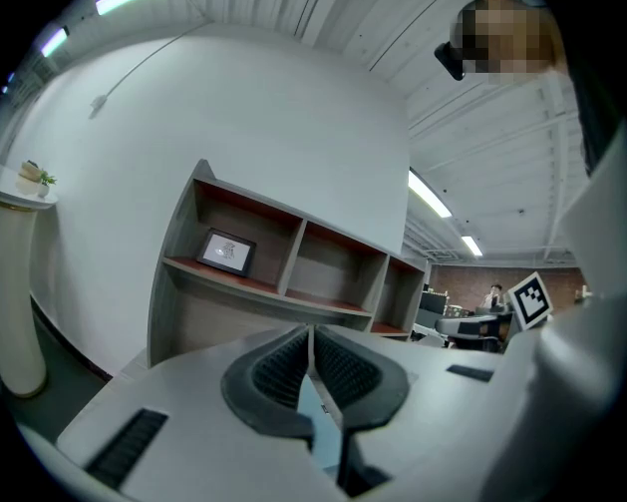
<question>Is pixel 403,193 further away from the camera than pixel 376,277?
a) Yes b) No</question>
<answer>a</answer>
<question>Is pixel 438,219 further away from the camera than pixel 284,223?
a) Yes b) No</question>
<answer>a</answer>
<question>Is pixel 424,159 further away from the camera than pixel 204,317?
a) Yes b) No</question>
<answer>a</answer>
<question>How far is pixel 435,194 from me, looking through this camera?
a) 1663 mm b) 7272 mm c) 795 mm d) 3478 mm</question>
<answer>a</answer>
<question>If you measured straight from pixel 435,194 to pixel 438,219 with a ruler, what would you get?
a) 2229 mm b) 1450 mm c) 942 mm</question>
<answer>b</answer>
